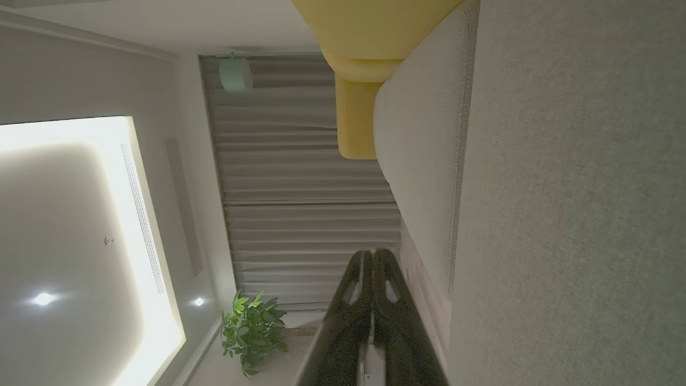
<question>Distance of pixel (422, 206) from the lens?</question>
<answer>Looks like 70.8 cm.</answer>
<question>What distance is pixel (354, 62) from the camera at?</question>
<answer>It's 161.7 cm away.</answer>
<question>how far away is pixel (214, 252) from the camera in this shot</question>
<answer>Depth: 410.5 cm.</answer>
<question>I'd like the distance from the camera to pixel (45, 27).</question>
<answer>Roughly 211.0 cm.</answer>
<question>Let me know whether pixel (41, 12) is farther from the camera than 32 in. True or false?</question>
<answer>True.</answer>
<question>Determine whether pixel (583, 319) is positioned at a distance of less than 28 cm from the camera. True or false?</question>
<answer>True.</answer>
